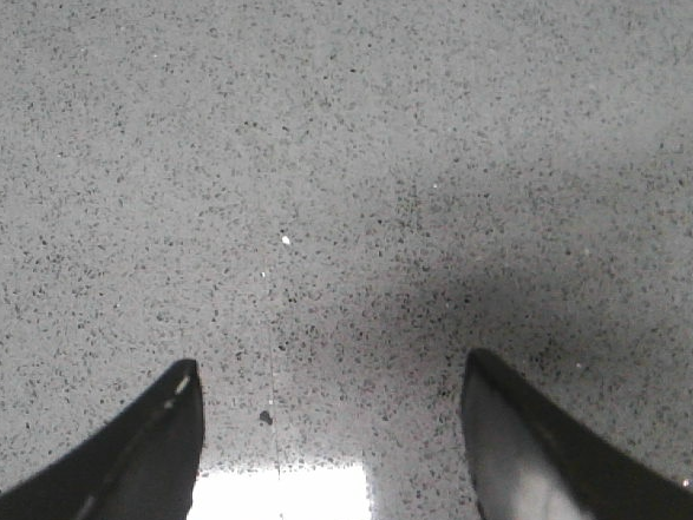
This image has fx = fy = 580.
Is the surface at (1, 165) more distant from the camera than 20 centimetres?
yes

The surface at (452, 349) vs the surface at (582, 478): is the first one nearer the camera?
no

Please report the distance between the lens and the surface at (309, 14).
roughly 32.8 centimetres

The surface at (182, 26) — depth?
roughly 33.2 centimetres

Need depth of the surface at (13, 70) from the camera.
roughly 33.4 centimetres

